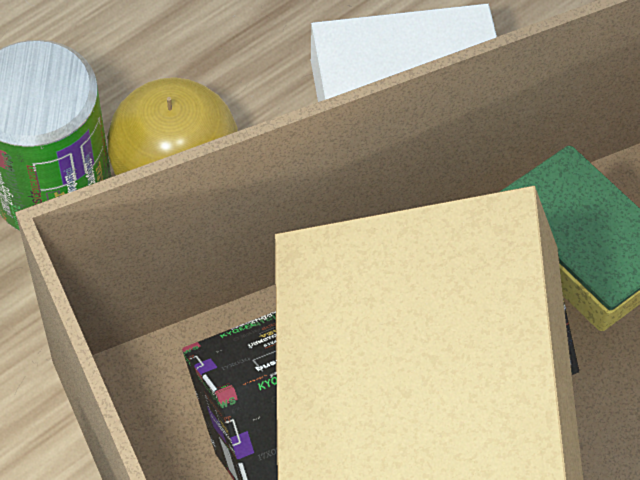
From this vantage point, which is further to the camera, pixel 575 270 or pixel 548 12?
pixel 548 12

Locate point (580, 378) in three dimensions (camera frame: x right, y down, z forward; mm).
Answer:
(153, 81, 1055)

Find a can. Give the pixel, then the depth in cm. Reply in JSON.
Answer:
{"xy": [47, 125], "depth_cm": 101.0}

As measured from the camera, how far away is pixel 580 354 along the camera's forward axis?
1063 mm

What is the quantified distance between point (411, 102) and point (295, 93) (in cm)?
19.4

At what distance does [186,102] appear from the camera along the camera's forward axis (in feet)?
3.50

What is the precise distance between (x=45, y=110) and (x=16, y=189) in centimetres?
6.1

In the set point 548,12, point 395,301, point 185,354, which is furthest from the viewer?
point 548,12

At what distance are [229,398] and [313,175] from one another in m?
0.14

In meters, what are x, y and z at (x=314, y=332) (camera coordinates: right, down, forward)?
(-0.003, 0.048, 0.924)

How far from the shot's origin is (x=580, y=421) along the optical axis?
3.414 feet

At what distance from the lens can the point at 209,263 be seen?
3.369 feet

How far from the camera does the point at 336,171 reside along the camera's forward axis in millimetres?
1003

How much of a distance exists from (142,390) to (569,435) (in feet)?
0.91

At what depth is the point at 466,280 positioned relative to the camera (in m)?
0.91

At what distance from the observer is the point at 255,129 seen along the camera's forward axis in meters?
0.94

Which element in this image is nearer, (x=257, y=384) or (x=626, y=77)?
(x=257, y=384)

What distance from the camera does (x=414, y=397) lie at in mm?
887
